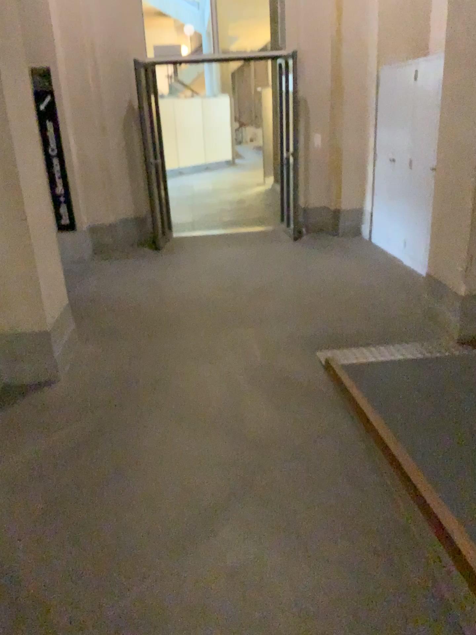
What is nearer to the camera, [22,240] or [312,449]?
[312,449]

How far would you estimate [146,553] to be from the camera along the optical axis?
2033mm

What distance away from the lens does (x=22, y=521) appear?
224 cm

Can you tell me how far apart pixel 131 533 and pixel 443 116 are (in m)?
3.13

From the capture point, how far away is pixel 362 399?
9.06ft

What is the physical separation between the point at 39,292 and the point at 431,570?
8.41ft

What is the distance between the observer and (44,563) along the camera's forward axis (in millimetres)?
2012

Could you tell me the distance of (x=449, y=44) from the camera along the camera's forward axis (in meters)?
3.38

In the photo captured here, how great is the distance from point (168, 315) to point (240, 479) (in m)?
2.28

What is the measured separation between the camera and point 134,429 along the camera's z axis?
287 centimetres

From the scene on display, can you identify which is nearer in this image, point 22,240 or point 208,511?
point 208,511

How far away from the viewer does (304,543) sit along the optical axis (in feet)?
6.71

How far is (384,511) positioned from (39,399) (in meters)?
2.12

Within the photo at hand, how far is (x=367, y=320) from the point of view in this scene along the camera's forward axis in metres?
4.14

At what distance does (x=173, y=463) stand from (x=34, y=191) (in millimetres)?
1802

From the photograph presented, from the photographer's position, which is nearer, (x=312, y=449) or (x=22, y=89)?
(x=312, y=449)

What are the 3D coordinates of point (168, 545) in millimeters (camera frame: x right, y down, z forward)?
(-265, 912, 2064)

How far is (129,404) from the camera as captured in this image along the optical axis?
3.13m

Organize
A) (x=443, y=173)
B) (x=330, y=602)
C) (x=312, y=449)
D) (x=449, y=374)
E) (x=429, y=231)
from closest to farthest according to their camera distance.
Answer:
(x=330, y=602)
(x=312, y=449)
(x=449, y=374)
(x=443, y=173)
(x=429, y=231)

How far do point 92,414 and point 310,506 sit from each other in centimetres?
141

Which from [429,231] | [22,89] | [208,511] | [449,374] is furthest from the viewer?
[429,231]

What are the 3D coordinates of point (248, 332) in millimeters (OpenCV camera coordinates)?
(84, 167, 4074)

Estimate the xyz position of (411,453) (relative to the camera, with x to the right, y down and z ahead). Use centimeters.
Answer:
(77, 63, 234)
